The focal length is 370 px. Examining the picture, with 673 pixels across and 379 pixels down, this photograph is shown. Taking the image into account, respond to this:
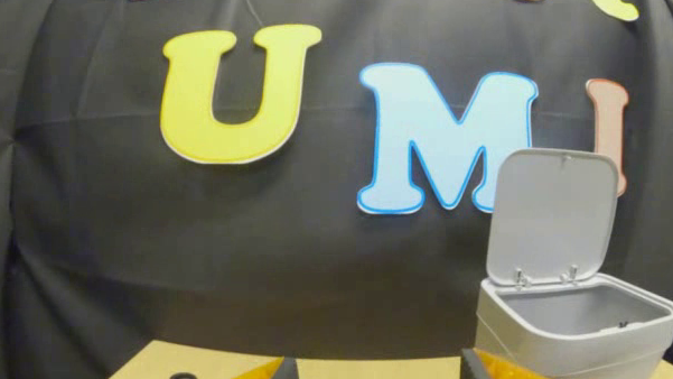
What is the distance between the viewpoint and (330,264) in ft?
2.311

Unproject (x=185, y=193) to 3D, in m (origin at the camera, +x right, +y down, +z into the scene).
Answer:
(-0.319, 0.007, 0.709)

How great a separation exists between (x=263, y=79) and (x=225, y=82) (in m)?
0.084

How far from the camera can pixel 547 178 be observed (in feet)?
1.396

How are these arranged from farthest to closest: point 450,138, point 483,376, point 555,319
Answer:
point 450,138 > point 555,319 > point 483,376

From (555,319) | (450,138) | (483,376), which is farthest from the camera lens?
(450,138)

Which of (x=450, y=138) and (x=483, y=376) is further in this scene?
(x=450, y=138)

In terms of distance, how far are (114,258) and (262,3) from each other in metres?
0.742

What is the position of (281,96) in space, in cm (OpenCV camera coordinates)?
(-11.4, -21.4, 70.5)

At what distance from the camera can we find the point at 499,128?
0.698 m

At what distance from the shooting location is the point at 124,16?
2.360ft

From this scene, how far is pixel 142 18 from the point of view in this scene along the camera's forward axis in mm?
718

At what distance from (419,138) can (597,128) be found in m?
0.479

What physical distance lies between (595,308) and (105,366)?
1117 mm

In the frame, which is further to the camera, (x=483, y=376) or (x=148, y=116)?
(x=148, y=116)

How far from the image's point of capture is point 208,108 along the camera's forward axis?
0.706 meters

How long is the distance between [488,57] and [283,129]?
48.9 cm

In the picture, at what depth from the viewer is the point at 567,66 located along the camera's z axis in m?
0.707

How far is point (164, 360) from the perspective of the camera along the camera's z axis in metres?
0.639

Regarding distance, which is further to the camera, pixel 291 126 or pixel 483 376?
pixel 291 126

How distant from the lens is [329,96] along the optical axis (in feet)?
2.329

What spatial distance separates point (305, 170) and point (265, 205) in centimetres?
11.1

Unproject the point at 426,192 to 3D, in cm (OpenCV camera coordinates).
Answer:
(17.9, 0.6, 70.1)
